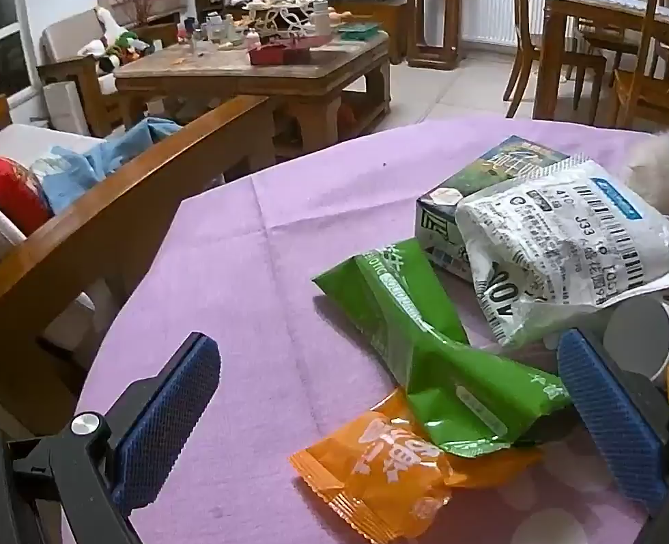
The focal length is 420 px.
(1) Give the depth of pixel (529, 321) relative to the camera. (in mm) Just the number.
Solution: 128
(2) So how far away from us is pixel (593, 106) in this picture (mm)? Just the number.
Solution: 1814
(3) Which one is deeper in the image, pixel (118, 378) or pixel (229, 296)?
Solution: pixel (229, 296)
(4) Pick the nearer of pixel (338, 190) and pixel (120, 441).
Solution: pixel (120, 441)
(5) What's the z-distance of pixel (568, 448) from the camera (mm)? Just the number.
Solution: 150
